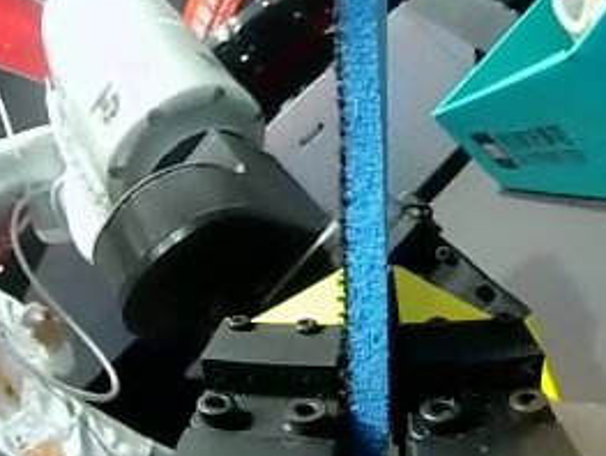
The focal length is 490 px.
If you measured straight from the insole seen at [362, 26] to the spot at pixel [153, 229] with a ruler, what would you get?
a: 0.11 m b: 0.07 m c: 0.04 m
a
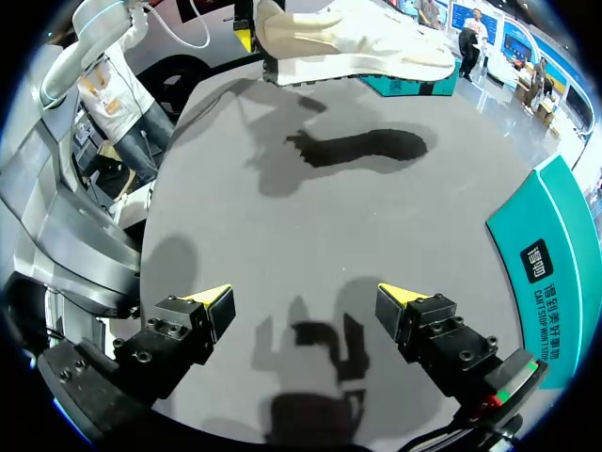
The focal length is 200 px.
If you measured straight from the spot at pixel [432, 306] to the spot at pixel [279, 335] with a ruler, what would you get?
a: 0.12 m b: 0.20 m
b
